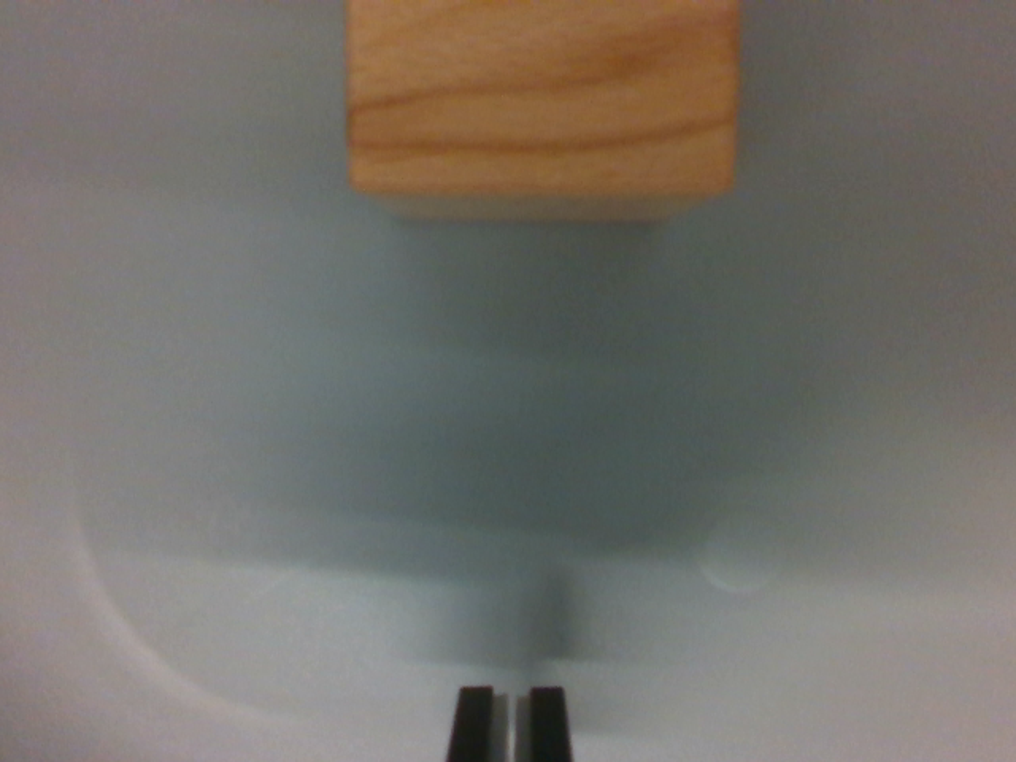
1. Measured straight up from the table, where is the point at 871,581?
0.000 metres
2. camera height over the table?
0.151 metres
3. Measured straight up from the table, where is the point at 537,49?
0.040 metres
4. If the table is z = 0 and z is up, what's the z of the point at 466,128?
0.040 metres
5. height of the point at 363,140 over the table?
0.040 metres
